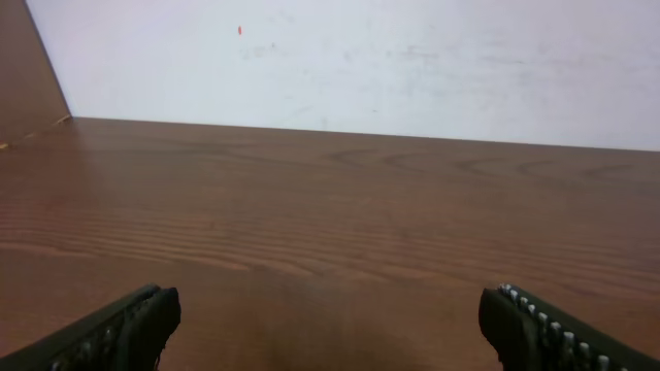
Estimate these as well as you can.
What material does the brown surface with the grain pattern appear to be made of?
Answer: Wood or wood-look laminate
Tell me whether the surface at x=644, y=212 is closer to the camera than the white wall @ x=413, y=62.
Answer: Yes.
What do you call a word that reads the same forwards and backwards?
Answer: A palindrome
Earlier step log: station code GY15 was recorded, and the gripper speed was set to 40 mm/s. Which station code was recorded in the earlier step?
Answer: The recorded station code was GY15.
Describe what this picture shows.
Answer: Two black gripper fingers reach in from the lower corners over an empty brown wood-grain surface, with a whitish, slightly marked wall-like surface behind it.
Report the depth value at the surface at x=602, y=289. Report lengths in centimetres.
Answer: 31.9 cm.
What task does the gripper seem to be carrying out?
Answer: No clear task is visible, as the gripper is open with nothing between its fingers.
